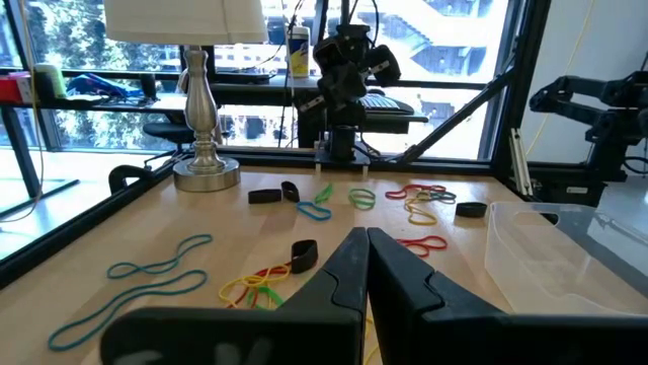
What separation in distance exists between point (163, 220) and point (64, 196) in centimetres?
302.0

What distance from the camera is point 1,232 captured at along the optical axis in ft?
7.158

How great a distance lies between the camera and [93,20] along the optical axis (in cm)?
271.8

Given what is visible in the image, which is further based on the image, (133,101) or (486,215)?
(133,101)

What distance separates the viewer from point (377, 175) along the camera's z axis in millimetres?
724

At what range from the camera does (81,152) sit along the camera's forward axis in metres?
3.528

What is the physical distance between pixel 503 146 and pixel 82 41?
3.407 m

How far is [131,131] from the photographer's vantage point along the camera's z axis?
3.442 m

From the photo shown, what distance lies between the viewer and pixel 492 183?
71.0 cm

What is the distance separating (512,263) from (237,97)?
115.8 centimetres

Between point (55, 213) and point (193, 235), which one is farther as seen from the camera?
point (55, 213)

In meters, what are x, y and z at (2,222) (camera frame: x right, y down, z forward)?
(-2.297, 0.257, 2.302)

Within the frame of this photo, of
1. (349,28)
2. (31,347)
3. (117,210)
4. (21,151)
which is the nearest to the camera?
(31,347)

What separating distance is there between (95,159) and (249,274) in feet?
12.946

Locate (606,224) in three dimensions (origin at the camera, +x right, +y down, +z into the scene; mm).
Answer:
(397, 54, 459)

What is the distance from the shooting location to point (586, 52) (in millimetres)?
1747

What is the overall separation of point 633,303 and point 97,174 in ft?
12.923

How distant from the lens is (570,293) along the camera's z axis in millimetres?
367

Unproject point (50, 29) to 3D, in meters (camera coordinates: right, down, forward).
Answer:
(-2.321, -1.309, 2.722)

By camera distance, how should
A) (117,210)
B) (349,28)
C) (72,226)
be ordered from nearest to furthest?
(72,226)
(117,210)
(349,28)

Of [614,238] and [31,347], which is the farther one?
[614,238]

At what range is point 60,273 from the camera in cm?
37.1

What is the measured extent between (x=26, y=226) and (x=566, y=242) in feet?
9.981
